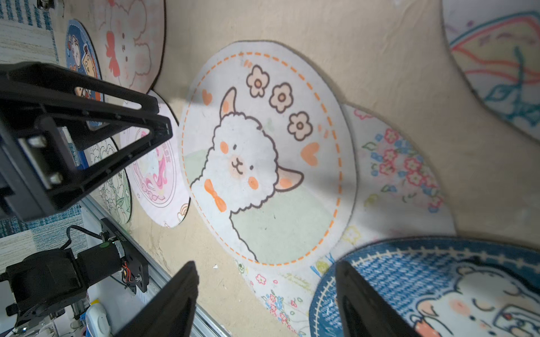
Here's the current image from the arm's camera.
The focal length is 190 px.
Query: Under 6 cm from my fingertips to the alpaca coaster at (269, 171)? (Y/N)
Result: N
